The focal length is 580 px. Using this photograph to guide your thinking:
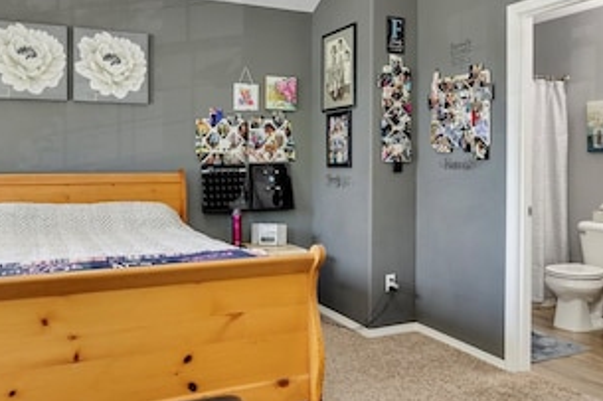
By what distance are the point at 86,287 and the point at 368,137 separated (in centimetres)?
253

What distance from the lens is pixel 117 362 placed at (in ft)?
6.32

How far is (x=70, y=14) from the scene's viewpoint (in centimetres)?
393

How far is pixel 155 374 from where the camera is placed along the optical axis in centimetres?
199

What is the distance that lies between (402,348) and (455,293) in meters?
0.49

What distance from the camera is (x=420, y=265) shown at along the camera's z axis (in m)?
4.12

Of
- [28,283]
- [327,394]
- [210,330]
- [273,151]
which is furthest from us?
[273,151]

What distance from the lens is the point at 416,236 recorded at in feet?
13.5

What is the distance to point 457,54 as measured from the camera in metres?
3.69

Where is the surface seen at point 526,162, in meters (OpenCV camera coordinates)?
(1.28, -0.22, 3.34)

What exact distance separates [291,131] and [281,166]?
1.00 feet

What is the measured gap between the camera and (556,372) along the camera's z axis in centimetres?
344

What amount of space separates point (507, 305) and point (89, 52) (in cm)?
316

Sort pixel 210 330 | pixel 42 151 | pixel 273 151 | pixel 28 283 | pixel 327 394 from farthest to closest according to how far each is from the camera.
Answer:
1. pixel 273 151
2. pixel 42 151
3. pixel 327 394
4. pixel 210 330
5. pixel 28 283

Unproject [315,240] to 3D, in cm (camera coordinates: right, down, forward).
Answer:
(11, 31, 479)

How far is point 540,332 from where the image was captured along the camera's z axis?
13.9 feet

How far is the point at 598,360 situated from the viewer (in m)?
3.65

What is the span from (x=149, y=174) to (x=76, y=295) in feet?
7.82

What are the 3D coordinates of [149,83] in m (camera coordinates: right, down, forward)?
(-1.11, -0.86, 4.16)

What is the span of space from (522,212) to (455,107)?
2.66 ft

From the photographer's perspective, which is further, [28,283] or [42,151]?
[42,151]

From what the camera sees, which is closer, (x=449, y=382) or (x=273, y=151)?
(x=449, y=382)

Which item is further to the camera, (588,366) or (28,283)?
(588,366)
